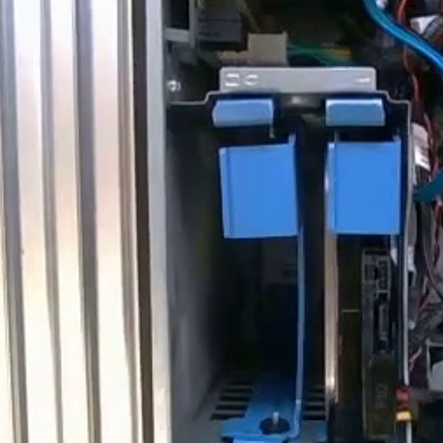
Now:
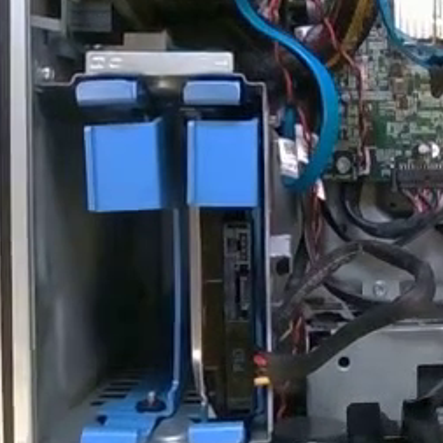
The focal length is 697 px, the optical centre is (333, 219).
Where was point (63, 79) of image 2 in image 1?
[195, 96]
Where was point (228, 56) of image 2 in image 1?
[371, 72]
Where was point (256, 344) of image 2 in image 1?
[397, 377]
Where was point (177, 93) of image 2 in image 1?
[312, 110]
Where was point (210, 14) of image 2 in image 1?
[318, 2]
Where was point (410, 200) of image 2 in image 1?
out of view
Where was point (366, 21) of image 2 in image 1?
out of view
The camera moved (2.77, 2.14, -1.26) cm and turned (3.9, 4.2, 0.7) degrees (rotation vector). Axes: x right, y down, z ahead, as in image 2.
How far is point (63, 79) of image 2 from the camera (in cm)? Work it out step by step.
Same point in image 1: (195, 96)
Lens distortion: small
Corrected for the turn = (195, 96) rotated by (-3.9, -4.2, -0.7) degrees = (141, 145)
Disparity in x = 141 - 63 = 78 px
Pixels from centre = 141 - 333 = -192 px
Depth = (focal length · move right - pixels from centre · move ahead) / disparity = (697 · 2.77 - (-192) · (-1.26)) / 78 = (1930.69 - 241.92) / 78 = 1688.77 / 78 = 21.7 cm
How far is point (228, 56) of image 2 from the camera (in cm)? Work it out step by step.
Same point in image 1: (371, 72)
Lens distortion: small
Corrected for the turn = (371, 72) rotated by (-3.9, -4.2, -0.7) degrees = (318, 121)
Disparity in x = 318 - 228 = 90 px
Pixels from centre = 318 - 333 = -15 px
Depth = (focal length · move right - pixels from centre · move ahead) / disparity = (697 · 2.77 - (-15) · (-1.26)) / 90 = (1930.69 - 18.9) / 90 = 1911.79 / 90 = 21.2 cm
